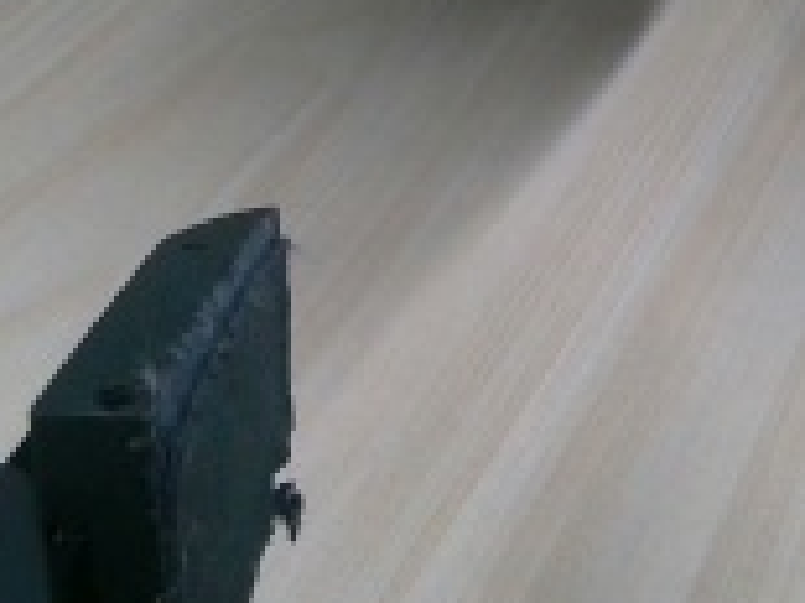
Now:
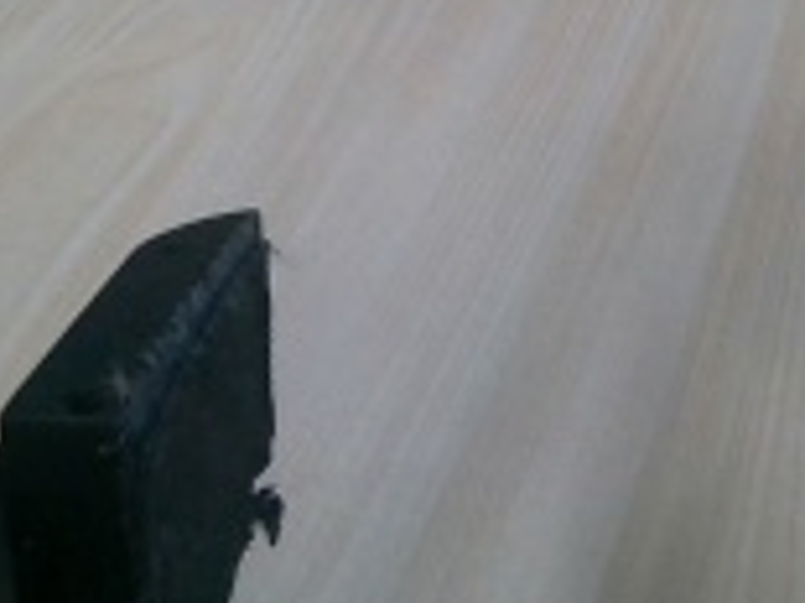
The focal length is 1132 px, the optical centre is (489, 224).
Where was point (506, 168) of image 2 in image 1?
[639, 165]
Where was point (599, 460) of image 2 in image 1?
[711, 442]
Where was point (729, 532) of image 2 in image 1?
out of view
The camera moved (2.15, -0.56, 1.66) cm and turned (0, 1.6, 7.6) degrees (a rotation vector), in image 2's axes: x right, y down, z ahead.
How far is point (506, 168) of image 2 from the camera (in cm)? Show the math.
In image 1: (639, 165)
Lens distortion: small
Without the rotation = (639, 165) rotated by (0, -1.6, -7.6) degrees = (598, 148)
Disparity in x = 598 − 506 = 92 px
Pixels from centre = 598 − 489 = 109 px
Depth = (focal length × move right − pixels from centre × move ahead) ÷ disparity = (1132 × 2.15 − 109 × 1.66) ÷ 92 = (2433.8 − 180.94) ÷ 92 = 2252.86 ÷ 92 = 24.5 cm
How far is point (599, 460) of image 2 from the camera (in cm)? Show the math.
In image 1: (711, 442)
Lens distortion: small
Without the rotation = (711, 442) rotated by (0, -1.6, -7.6) degrees = (705, 412)
Disparity in x = 705 − 599 = 106 px
Pixels from centre = 705 − 489 = 216 px
Depth = (focal length × move right − pixels from centre × move ahead) ÷ disparity = (1132 × 2.15 − 216 × 1.66) ÷ 106 = (2433.8 − 358.56) ÷ 106 = 2075.24 ÷ 106 = 19.6 cm
